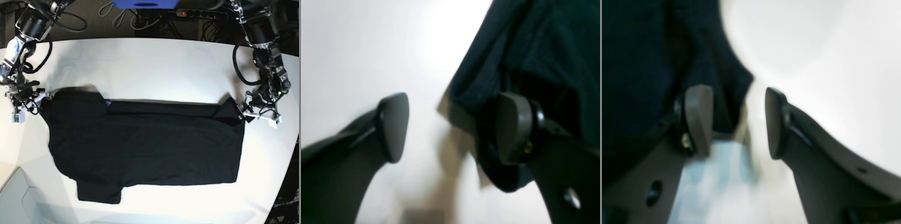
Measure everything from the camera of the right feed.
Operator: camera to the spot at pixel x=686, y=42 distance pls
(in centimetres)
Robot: 13.8
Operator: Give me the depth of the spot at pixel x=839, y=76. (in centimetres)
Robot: 15.9
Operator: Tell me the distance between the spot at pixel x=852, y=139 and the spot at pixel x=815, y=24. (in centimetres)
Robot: 10.9
